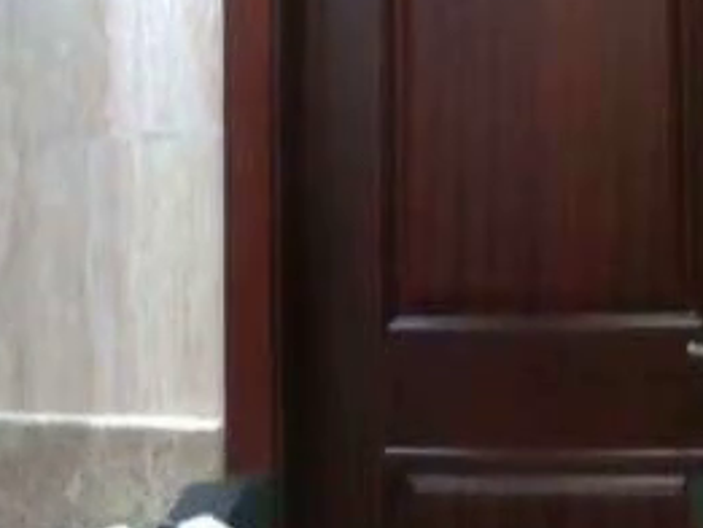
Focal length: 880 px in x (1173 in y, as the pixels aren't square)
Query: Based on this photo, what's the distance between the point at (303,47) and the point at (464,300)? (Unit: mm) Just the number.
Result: 351
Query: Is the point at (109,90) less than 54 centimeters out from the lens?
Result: No.
